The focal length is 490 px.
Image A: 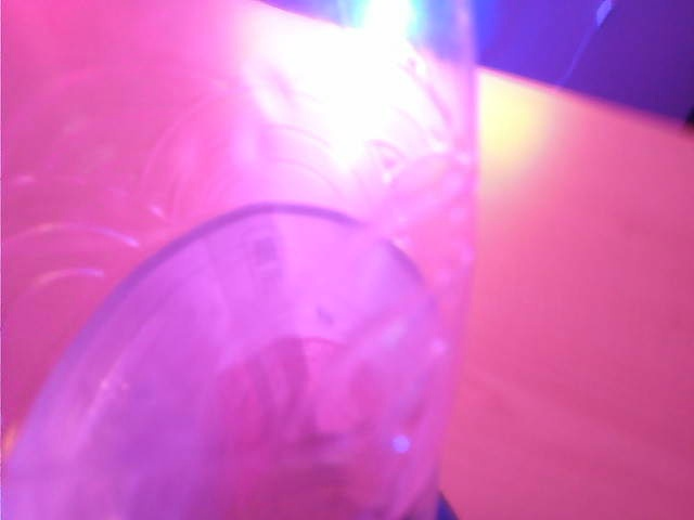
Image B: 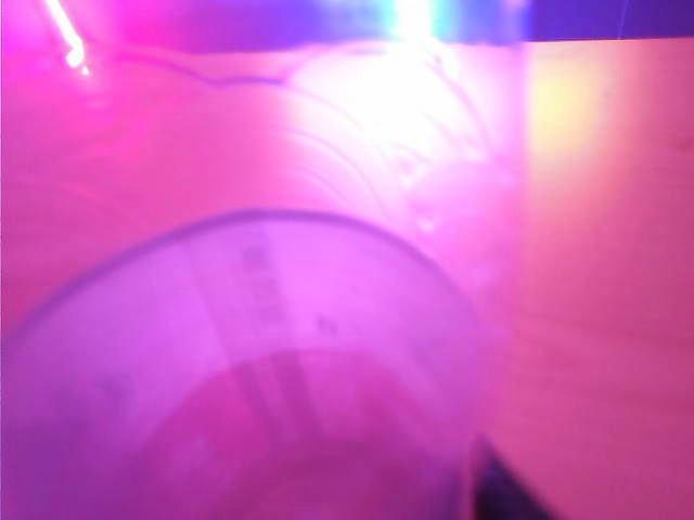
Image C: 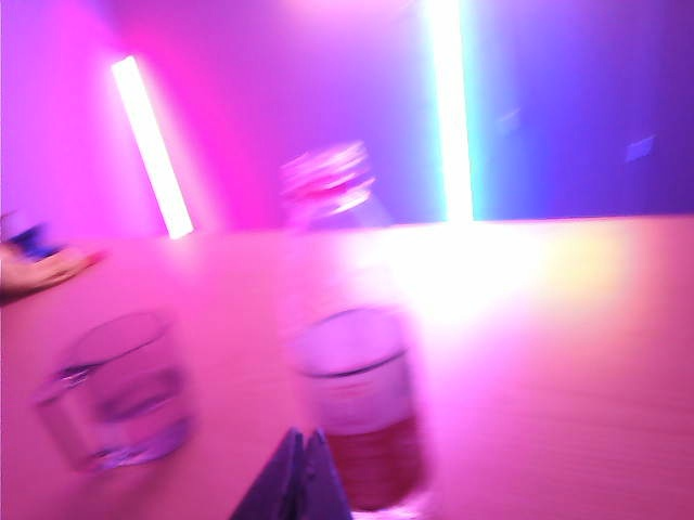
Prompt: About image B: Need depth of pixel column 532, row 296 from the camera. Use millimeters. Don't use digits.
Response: Two hundred thirty-six millimetres

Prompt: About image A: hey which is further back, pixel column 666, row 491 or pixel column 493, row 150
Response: Pixel column 493, row 150

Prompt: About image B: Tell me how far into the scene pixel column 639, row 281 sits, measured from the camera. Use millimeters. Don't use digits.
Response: Two hundred thirty-three millimetres

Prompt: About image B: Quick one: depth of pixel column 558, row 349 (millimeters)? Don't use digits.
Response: Two hundred eleven millimetres

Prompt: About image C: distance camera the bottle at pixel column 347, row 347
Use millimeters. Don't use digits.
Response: Two hundred thirty-four millimetres

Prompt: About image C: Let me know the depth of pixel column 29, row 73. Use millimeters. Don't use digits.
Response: One thousand nine hundred twenty-eight millimetres

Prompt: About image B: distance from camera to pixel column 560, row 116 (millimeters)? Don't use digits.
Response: Three hundred sixty-six millimetres

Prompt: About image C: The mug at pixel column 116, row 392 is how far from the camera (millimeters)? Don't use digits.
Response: Three hundred sixty-four millimetres

